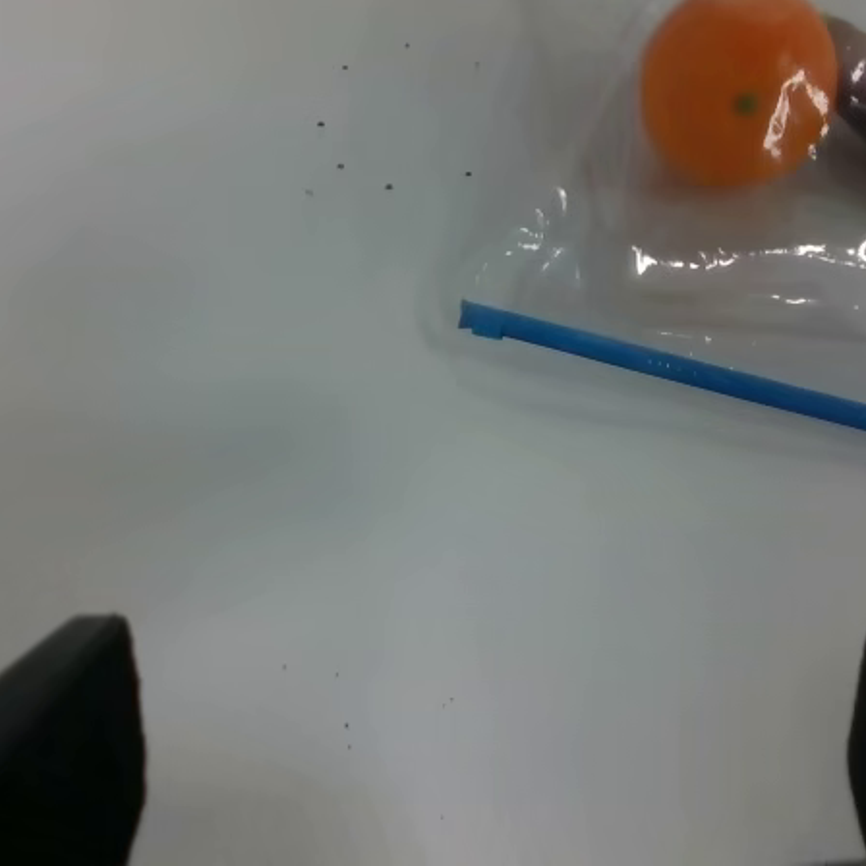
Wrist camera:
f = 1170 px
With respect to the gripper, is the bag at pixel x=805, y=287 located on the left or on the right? right
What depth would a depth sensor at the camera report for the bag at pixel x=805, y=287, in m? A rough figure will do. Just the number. 0.44
